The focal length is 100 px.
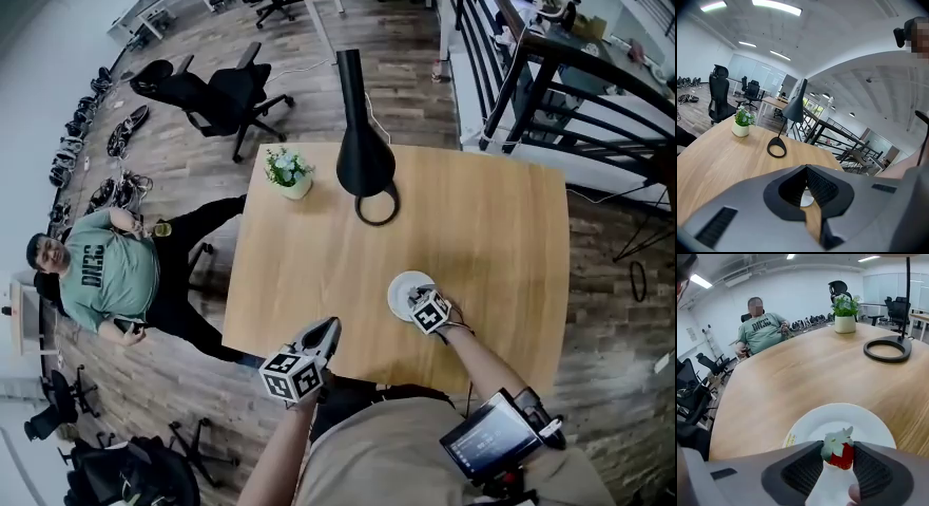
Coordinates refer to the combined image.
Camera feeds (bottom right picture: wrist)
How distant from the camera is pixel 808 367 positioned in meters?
0.295

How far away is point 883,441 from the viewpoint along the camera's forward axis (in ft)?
0.279

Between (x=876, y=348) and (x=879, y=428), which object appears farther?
(x=876, y=348)

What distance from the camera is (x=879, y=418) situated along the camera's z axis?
0.109 meters

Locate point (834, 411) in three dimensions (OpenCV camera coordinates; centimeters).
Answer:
(4.7, 4.9, 14.9)

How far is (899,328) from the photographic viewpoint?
1779 millimetres

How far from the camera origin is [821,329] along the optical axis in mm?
626

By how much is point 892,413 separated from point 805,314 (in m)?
5.529

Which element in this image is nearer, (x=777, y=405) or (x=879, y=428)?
(x=879, y=428)

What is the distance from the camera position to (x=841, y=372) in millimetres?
232

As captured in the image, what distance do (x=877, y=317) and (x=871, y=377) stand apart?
1.342 meters

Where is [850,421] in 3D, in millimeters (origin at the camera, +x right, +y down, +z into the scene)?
(65, 59, 127)

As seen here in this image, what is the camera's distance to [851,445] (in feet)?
0.275

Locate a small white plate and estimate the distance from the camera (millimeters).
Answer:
(874, 424), 106 millimeters

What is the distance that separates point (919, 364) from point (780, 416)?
37.0 cm

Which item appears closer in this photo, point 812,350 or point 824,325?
point 812,350

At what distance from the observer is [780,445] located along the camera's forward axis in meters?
0.149

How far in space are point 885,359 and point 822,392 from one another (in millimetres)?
189

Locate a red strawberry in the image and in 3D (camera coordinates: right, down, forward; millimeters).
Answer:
[840, 453], at (33, 75, 83)
